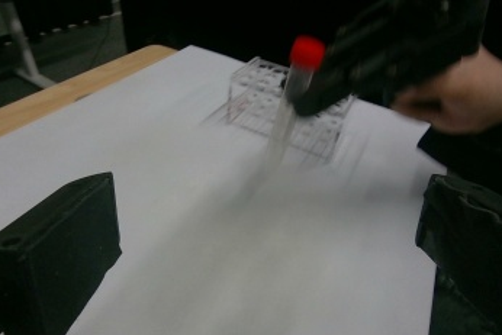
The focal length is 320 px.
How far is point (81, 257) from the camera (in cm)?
7.2
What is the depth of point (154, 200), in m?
0.34
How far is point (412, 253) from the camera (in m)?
0.31
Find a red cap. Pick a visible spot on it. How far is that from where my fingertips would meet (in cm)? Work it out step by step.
Where the fingertips would meet: pixel (266, 180), depth: about 11.2 cm
Red cap: pixel (309, 47), depth: about 20.8 cm
Ahead = object depth - fingertip depth = 20.8 - 11.2 = 9.6 cm
Right of the fingertips: about 3.8 cm
Down from the fingertips: about -8.6 cm
Total distance = sqrt(ahead^2 + right^2 + down^2) = sqrt(9.6^2 + 3.8^2 + (-8.6)^2) = 13.4 cm
